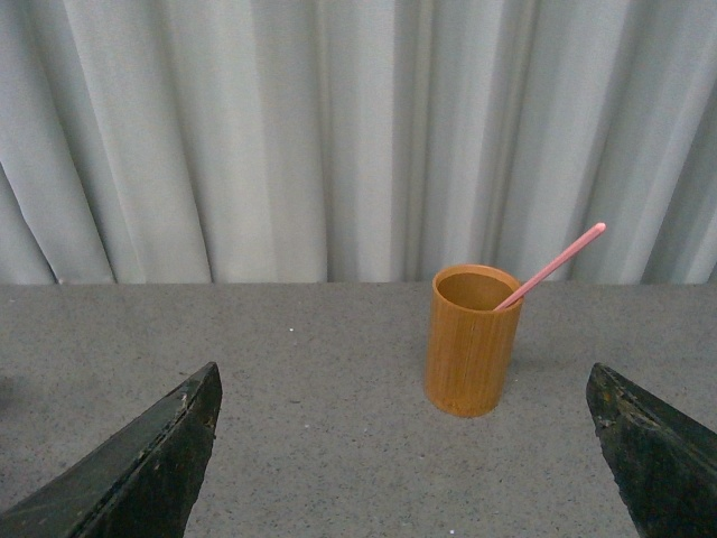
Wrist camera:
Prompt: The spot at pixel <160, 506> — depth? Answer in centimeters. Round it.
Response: Estimated at 8 centimeters.

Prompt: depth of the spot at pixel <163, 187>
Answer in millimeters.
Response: That's 564 millimeters.

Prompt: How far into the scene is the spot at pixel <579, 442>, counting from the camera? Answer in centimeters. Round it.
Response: Roughly 41 centimeters from the viewpoint.

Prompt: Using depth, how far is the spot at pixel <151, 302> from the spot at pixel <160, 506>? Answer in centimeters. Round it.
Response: That's roughly 59 centimeters.

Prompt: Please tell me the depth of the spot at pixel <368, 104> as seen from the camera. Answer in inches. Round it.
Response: Looks like 21 inches.

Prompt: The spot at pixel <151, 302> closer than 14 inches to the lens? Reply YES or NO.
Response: NO.

